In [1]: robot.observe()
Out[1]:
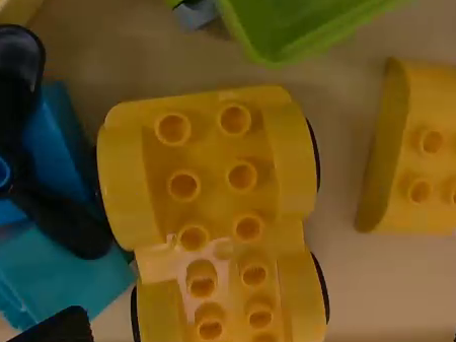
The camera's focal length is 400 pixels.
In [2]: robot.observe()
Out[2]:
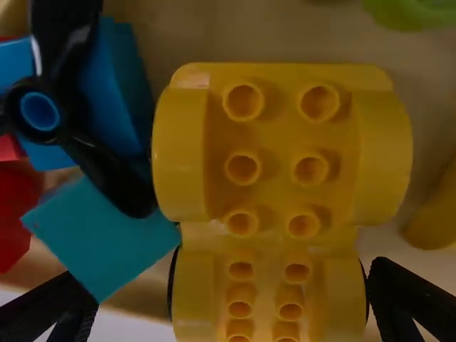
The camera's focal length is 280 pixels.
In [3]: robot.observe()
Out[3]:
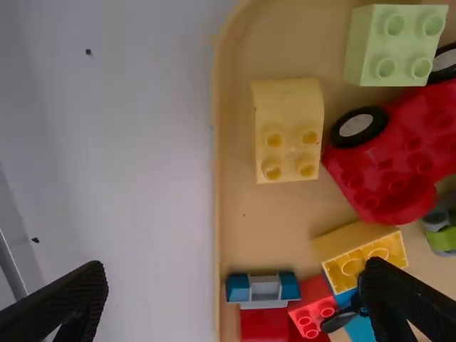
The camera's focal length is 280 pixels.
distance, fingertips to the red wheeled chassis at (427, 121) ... 11.4 centimeters
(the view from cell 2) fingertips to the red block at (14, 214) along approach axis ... 0.8 centimeters
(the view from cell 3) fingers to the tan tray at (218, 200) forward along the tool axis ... 6.7 centimeters
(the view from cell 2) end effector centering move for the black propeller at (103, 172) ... 3.3 centimeters to the left and 4.3 centimeters up
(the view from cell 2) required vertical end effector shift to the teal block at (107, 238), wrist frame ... 2.3 centimeters up
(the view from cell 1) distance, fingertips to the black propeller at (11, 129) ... 8.0 centimeters
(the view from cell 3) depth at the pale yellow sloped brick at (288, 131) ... 12.7 centimeters
